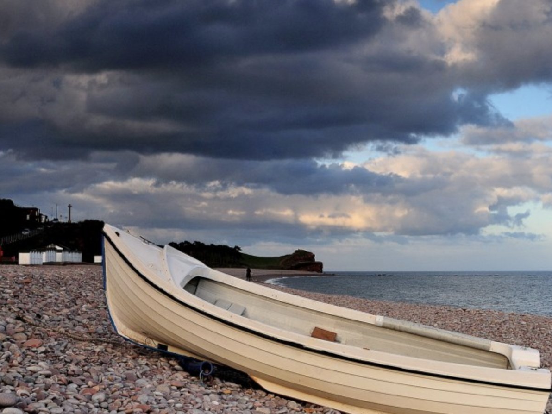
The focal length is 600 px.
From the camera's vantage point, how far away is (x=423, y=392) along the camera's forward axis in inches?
341

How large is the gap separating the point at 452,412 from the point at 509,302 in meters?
50.1

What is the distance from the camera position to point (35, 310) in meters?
12.6

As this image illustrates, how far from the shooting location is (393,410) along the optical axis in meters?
8.96

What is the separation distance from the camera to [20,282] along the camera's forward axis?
51.6 ft

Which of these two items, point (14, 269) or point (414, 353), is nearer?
point (414, 353)

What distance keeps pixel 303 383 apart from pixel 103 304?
774 cm

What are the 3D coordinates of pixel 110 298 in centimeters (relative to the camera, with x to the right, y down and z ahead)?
(-304, 170, 1097)

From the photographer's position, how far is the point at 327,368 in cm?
892

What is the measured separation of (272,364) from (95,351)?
3.36 metres

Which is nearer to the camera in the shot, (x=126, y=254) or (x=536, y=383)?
(x=536, y=383)

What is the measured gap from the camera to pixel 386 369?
8.69 meters

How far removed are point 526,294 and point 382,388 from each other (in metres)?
67.4

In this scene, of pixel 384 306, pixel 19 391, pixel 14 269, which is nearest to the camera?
pixel 19 391

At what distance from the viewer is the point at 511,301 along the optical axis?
185 ft

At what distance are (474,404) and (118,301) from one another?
6.10 meters

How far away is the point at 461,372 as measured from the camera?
8511 millimetres

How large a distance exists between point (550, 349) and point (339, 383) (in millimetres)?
11963

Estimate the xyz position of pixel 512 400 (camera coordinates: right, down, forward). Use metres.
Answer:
(3.26, 2.68, 8.52)

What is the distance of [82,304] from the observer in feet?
48.1

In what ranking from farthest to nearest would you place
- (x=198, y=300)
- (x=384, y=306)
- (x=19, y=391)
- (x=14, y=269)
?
(x=384, y=306) > (x=14, y=269) > (x=198, y=300) > (x=19, y=391)

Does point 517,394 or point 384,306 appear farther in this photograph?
point 384,306

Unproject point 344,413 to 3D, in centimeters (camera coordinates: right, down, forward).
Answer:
(104, 318, 933)
